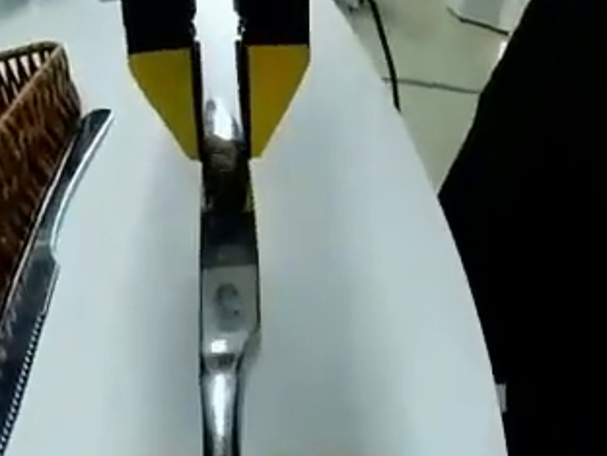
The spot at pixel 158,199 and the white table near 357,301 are 10 cm apart.
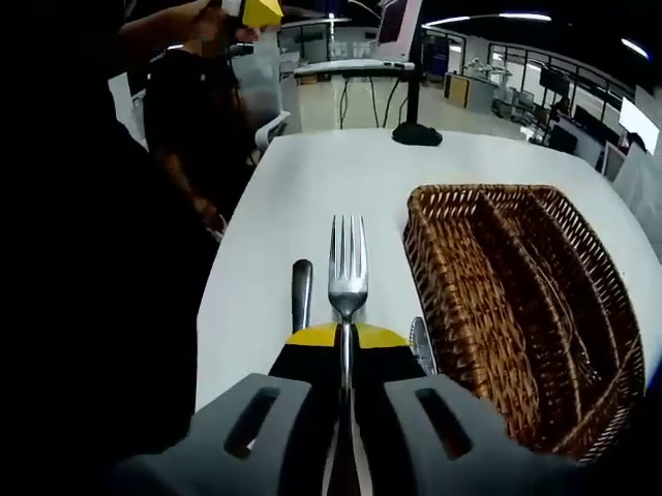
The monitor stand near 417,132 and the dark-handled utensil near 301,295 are 36 cm apart.
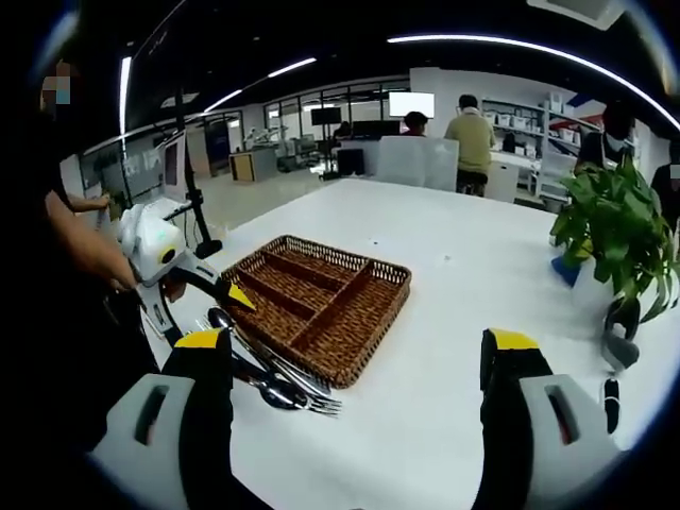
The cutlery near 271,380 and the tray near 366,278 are 27 cm apart.
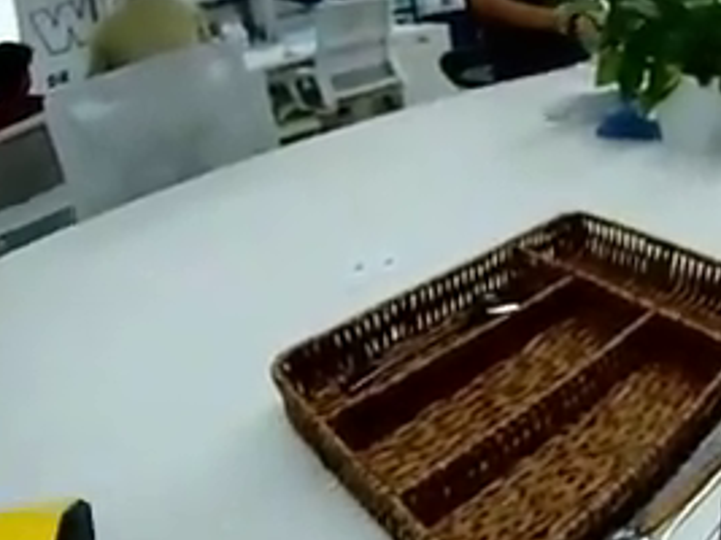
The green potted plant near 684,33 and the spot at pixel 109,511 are 88 cm apart.
